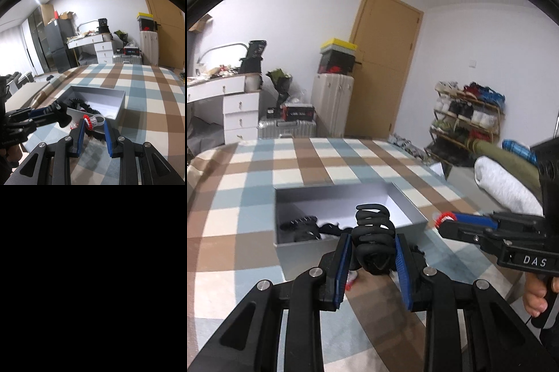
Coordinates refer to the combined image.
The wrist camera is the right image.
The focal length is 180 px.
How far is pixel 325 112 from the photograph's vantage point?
1409 mm

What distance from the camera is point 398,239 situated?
0.107 meters

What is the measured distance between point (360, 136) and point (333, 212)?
6.938 ft

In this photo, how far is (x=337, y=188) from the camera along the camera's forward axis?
24.3 cm

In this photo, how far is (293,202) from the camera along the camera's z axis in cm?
22.0

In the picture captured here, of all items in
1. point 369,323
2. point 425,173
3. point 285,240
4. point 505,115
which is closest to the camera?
point 369,323

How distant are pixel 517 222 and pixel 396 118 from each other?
8.035 feet

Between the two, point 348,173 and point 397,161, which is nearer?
point 348,173

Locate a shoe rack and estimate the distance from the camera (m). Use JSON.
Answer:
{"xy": [467, 114], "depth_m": 1.217}

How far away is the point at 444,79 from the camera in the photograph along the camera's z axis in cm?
159.0

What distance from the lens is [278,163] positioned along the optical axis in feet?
1.256

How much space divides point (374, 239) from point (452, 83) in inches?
66.35

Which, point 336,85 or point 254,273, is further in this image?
point 336,85

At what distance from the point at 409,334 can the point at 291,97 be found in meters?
1.741

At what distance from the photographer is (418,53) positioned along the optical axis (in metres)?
1.801

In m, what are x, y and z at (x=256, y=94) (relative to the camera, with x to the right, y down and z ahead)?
(-0.938, -0.760, 1.055)

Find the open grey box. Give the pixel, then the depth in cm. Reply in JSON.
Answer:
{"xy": [304, 249], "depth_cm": 14.5}

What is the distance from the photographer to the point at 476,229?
130mm

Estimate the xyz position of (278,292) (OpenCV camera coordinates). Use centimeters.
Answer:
(-4.4, 4.9, 6.2)
